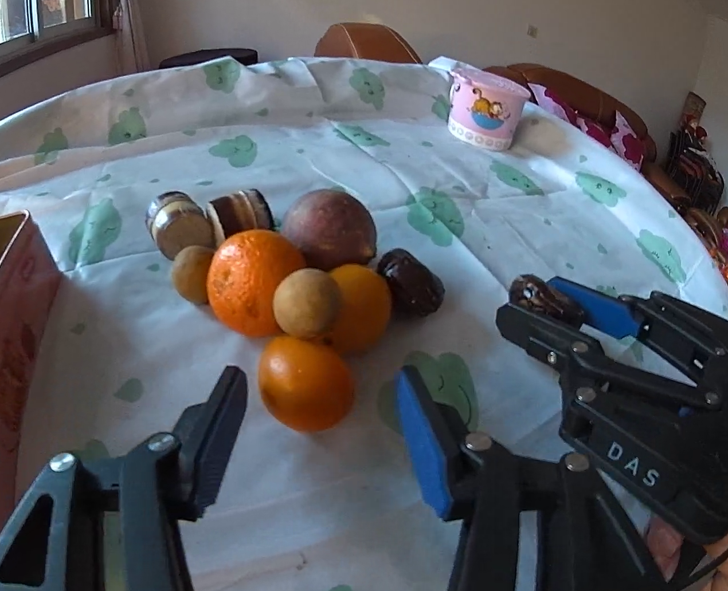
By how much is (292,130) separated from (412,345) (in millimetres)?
262

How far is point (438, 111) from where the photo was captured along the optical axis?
42.3 cm

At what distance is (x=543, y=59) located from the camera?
2.105 meters

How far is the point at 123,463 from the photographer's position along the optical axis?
5.9cm

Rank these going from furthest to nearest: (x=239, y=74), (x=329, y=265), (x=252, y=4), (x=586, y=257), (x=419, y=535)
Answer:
1. (x=252, y=4)
2. (x=239, y=74)
3. (x=586, y=257)
4. (x=329, y=265)
5. (x=419, y=535)

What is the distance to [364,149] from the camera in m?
0.309

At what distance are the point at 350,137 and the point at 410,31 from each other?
2.331 meters

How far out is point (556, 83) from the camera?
2.017 m

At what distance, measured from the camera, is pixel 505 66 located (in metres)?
2.143

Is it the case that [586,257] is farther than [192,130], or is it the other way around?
[192,130]

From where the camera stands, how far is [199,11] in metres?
1.531

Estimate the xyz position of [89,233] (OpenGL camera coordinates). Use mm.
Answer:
(-180, 41, -178)

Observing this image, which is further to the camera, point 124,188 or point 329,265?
point 124,188

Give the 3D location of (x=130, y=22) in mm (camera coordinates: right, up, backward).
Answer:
(-1306, 1628, -1234)

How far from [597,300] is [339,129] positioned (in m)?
0.297

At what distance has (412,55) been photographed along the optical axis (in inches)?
44.44

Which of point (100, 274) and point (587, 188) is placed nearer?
point (100, 274)

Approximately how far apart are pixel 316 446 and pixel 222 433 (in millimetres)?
49

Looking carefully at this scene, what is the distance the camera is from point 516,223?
0.264 meters

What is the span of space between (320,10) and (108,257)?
242.5 cm

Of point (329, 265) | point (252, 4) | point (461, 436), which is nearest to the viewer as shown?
point (461, 436)

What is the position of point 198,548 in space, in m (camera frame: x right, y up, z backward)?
(-0.053, -0.088, -0.086)

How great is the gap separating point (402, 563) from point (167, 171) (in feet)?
0.997
